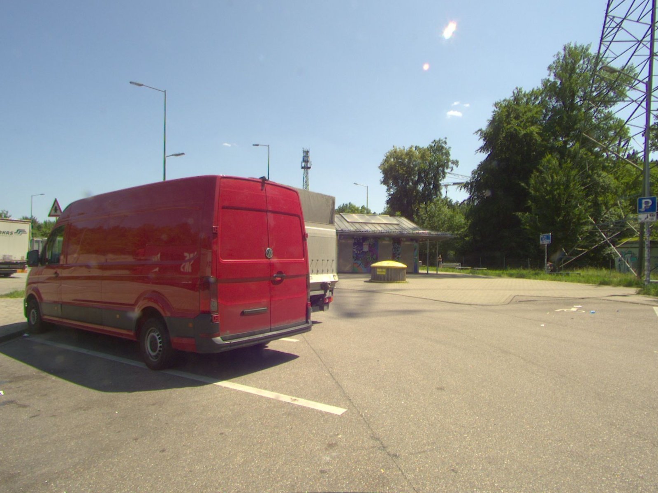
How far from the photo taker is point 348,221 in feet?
99.4

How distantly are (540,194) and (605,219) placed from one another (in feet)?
49.8

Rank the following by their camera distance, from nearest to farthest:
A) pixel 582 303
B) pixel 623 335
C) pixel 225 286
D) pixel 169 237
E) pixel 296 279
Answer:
1. pixel 225 286
2. pixel 169 237
3. pixel 296 279
4. pixel 623 335
5. pixel 582 303

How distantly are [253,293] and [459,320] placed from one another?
6.08 metres

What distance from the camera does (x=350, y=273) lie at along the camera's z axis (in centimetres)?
2765

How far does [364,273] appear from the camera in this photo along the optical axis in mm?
27932

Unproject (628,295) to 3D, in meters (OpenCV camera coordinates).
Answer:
(11.46, 1.81, 15.20)

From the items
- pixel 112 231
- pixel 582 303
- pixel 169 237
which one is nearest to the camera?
pixel 169 237

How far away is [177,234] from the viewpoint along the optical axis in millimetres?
5328

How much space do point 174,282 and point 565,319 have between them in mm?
8971

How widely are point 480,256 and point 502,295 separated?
43547 millimetres

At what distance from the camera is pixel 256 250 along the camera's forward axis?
212 inches

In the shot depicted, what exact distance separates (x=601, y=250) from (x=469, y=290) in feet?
129

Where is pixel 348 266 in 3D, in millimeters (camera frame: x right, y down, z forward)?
(1372, 1368, 29186)

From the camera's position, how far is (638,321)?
9.33 m

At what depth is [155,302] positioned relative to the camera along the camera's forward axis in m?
5.40

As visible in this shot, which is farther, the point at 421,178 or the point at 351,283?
the point at 421,178

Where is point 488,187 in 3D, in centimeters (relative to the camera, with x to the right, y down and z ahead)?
(1960, -695, 4944)

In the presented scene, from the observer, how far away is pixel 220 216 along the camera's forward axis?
5.02 metres

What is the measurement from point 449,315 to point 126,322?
7.68 meters

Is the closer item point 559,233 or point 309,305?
point 309,305

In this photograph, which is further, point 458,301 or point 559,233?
point 559,233

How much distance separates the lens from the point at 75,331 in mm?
8382
